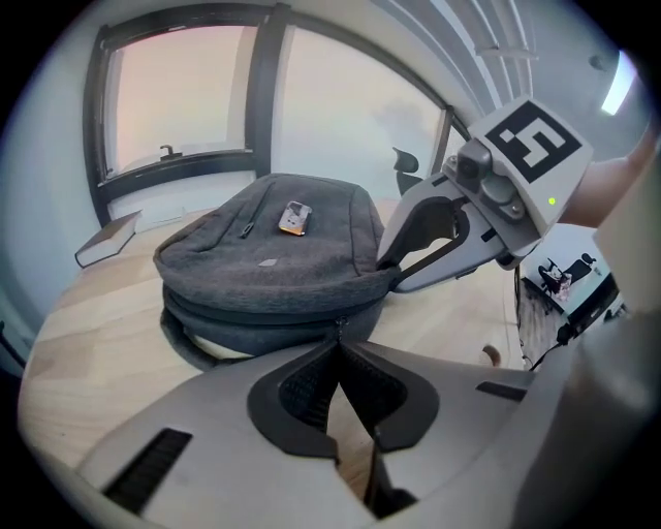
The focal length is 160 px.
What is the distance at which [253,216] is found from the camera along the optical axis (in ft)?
0.811

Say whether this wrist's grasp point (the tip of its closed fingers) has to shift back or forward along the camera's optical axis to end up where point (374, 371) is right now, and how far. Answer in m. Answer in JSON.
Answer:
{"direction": "back", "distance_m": 0.041}

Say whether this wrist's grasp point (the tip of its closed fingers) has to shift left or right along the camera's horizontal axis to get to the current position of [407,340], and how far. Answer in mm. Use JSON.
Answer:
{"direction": "right", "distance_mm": 71}

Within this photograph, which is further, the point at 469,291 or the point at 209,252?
the point at 469,291

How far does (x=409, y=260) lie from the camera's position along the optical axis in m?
0.291

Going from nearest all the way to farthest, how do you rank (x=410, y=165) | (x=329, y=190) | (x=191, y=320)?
(x=191, y=320) → (x=329, y=190) → (x=410, y=165)

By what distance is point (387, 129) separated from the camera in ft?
2.877

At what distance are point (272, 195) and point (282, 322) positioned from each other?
260 mm

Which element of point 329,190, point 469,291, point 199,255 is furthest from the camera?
point 329,190

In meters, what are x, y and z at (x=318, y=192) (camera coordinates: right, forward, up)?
(-0.030, 0.309, 0.151)

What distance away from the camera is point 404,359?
0.072 m

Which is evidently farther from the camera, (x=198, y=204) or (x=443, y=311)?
(x=198, y=204)

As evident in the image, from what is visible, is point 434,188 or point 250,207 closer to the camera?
point 434,188

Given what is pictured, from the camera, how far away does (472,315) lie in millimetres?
179

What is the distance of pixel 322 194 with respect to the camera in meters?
0.311

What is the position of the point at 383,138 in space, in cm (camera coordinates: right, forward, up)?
(36.1, 90.5, 89.6)

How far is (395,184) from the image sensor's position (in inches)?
46.65

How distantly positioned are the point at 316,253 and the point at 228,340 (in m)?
0.133

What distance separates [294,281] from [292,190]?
22.2cm

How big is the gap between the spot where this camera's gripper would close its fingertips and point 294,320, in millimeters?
38

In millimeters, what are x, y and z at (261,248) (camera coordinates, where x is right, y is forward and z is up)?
(-96, 201, 22)

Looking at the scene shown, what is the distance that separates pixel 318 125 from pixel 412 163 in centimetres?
73.6

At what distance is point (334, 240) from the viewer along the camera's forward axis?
0.231 m

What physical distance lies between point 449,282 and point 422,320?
12.3 centimetres

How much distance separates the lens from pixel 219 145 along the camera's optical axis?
0.537 metres

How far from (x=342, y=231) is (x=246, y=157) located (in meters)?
0.708

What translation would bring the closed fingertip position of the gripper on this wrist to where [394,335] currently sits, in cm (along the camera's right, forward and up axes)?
(5.7, 4.2, -2.2)
